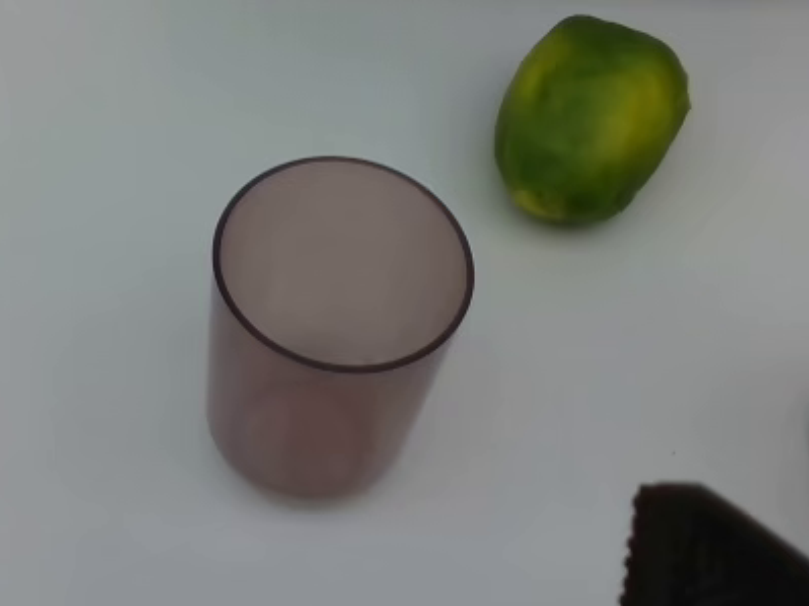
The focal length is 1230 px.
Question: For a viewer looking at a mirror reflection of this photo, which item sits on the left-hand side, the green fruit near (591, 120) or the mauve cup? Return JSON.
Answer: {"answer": "the green fruit"}

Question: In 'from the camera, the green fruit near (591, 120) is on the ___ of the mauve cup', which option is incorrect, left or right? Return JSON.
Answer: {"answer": "left"}

